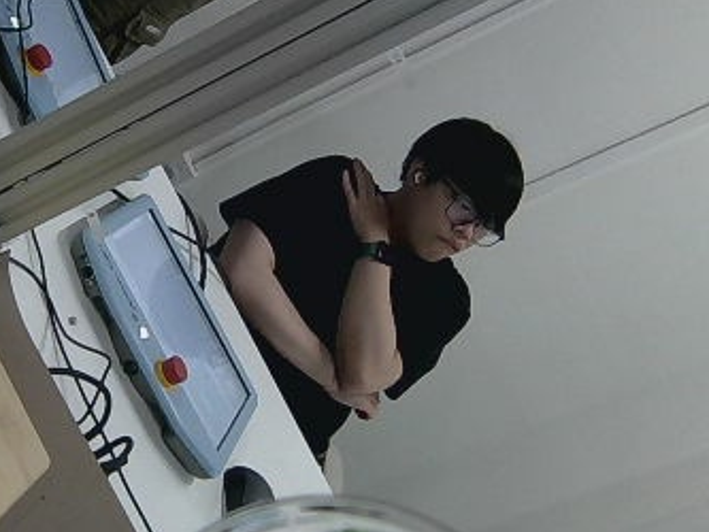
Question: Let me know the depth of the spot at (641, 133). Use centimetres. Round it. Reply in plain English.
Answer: The image puts the spot at (641, 133) at a depth of 246 cm.

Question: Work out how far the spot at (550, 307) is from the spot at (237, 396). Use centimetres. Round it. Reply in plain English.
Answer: The 3D distance between the spot at (550, 307) and the spot at (237, 396) comes to 158 cm.

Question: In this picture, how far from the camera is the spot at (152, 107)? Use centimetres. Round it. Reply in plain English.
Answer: The distance from the camera to the spot at (152, 107) is 59 cm.

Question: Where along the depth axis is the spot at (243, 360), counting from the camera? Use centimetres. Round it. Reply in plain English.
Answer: In camera coordinates, the spot at (243, 360) has a depth of 131 cm.

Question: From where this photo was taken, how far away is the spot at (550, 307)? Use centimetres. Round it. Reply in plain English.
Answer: As far as I can tell, the spot at (550, 307) is 262 cm from the camera.

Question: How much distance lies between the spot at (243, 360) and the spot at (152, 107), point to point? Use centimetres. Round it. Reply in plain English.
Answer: From the spot at (243, 360) to the spot at (152, 107) it is 76 cm.

